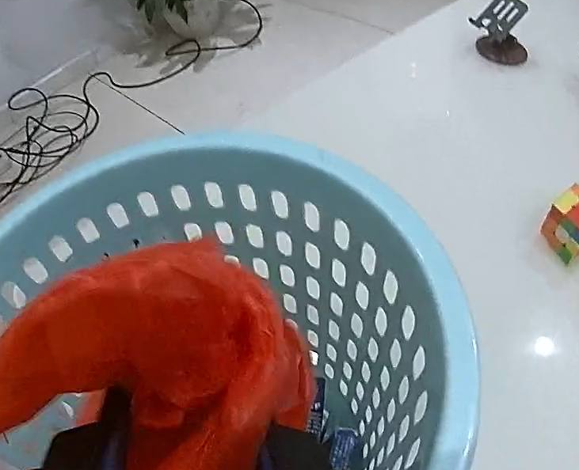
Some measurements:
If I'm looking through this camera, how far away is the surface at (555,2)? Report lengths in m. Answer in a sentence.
It's about 0.833 m away.
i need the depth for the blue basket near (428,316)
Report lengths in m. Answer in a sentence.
It's 0.189 m away.
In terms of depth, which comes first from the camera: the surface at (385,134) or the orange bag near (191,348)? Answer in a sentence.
Pretty sure it's the orange bag near (191,348).
